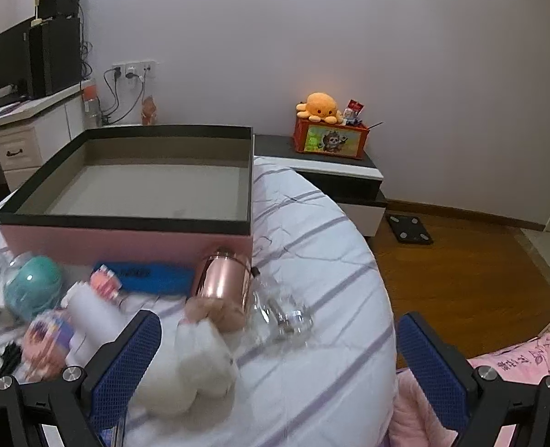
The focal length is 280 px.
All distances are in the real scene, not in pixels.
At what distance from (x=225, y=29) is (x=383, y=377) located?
54.90 inches

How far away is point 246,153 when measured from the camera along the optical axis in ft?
1.343

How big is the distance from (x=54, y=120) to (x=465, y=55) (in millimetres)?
2101

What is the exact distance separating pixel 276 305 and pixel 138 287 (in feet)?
0.388

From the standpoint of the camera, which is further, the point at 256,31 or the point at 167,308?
the point at 256,31

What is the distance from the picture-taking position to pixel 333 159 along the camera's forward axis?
4.096 ft

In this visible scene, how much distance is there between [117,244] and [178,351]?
0.410 feet

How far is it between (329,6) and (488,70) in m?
1.033

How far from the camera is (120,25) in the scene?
98.0 cm

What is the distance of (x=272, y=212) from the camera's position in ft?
1.068

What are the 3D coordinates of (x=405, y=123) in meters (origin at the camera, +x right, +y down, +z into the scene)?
(0.725, -0.563, 1.395)

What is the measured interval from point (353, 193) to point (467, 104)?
3.262 feet

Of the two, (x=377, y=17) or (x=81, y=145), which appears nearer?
(x=81, y=145)

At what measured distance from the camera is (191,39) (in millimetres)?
1089

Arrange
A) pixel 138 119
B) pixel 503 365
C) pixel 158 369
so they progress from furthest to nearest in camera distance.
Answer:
1. pixel 138 119
2. pixel 503 365
3. pixel 158 369

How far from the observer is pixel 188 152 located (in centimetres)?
40.8

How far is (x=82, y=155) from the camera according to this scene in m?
0.361

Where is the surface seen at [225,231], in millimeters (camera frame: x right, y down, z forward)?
(-39, 6, 218)

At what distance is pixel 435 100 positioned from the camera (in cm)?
129.8

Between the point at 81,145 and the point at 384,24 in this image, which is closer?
the point at 81,145

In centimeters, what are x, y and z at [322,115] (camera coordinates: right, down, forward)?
(20.7, -47.6, 116.5)

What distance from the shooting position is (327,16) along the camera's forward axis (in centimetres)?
105.4

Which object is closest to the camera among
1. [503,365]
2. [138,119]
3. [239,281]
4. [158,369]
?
[158,369]
